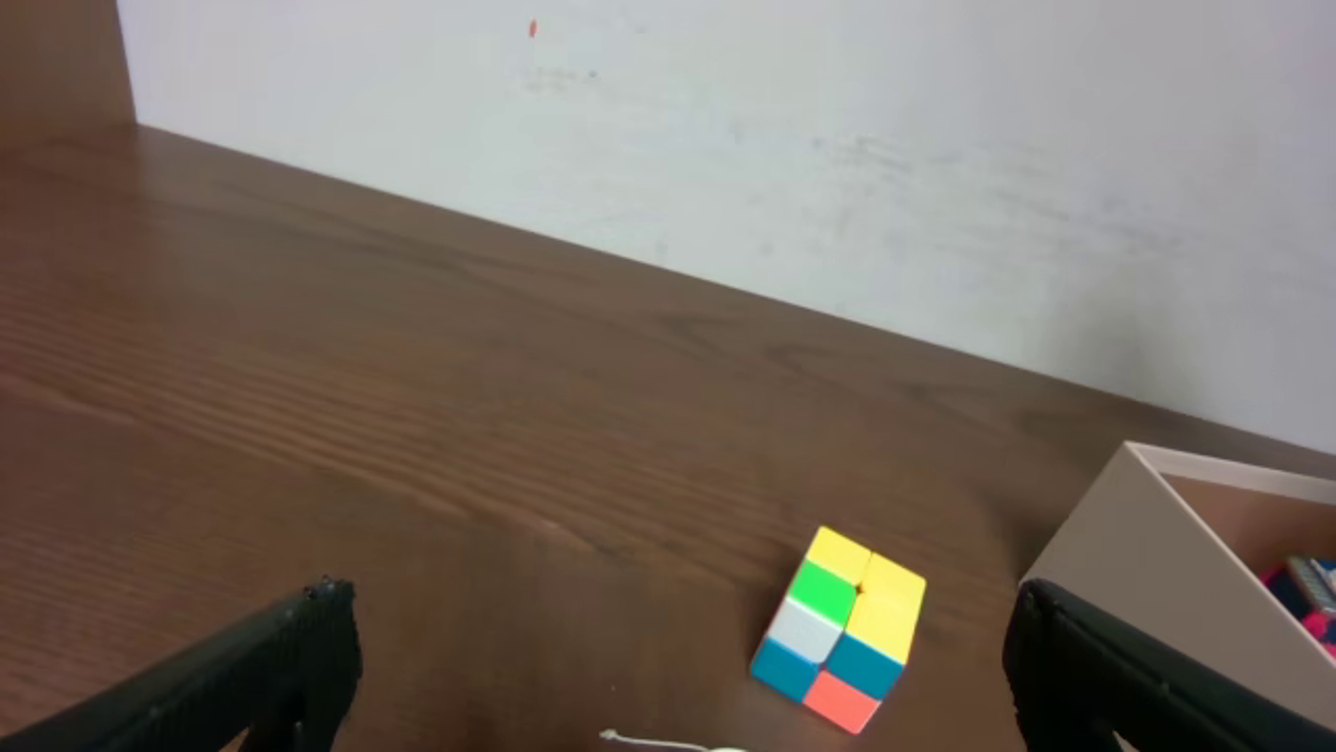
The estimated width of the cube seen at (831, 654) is 4.9 cm.
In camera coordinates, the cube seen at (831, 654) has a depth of 26.0 cm.
